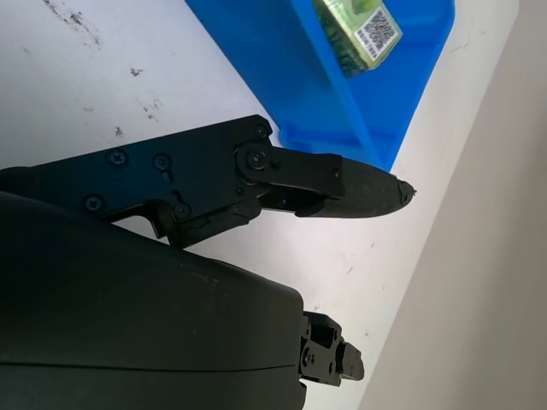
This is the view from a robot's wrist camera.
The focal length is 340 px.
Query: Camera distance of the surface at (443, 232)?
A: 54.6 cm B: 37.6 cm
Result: A
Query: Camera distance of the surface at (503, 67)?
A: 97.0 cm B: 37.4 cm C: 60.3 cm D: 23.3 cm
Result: C
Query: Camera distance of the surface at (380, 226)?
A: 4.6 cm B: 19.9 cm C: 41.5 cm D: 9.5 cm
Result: C
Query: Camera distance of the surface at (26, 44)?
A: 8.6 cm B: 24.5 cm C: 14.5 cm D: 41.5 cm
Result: C
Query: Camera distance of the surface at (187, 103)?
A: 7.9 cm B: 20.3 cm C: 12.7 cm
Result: B
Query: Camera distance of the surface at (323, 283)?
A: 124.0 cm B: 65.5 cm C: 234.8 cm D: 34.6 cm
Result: D
